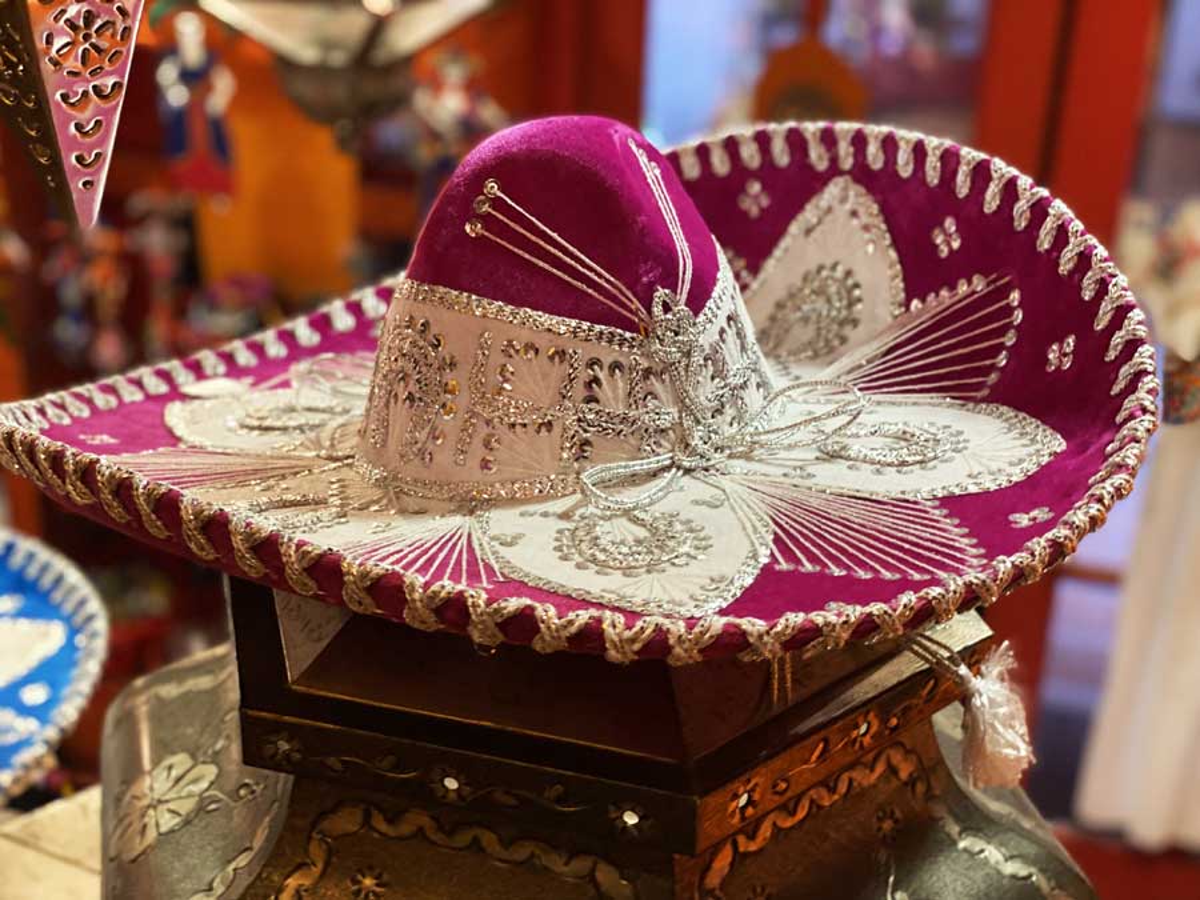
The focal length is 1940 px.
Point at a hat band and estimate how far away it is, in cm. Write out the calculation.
Position in the image: (536, 392)
Endpoints: (368, 412), (764, 368)
Size in pixels = √((764 − 368)² + (412 − 368)²) = 398 px
True size ≈ 20.8 cm
Distance from the camera = focal length × true size ÷ size in pixels = 1940 × 20.8 ÷ 398 = 101.4 cm
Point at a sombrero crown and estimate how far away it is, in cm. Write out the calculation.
Position in the image: (555, 322)
Endpoints: (387, 486), (687, 198)
Size in pixels = √((687 − 387)² + (486 − 198)²) = 416 px
True size ≈ 21.7 cm
Distance from the camera = focal length × true size ÷ size in pixels = 1940 × 21.7 ÷ 416 = 101.2 cm
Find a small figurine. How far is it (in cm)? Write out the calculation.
Position in the image: (195, 110)
Endpoints: (186, 12), (203, 192)
Size in pixels = √((203 − 186)² + (192 − 12)²) = 181 px
True size ≈ 18.0 cm
Distance from the camera = focal length × true size ÷ size in pixels = 1940 × 18.0 ÷ 181 = 192.9 cm
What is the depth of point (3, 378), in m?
2.25
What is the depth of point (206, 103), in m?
1.92
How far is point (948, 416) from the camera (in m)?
1.09
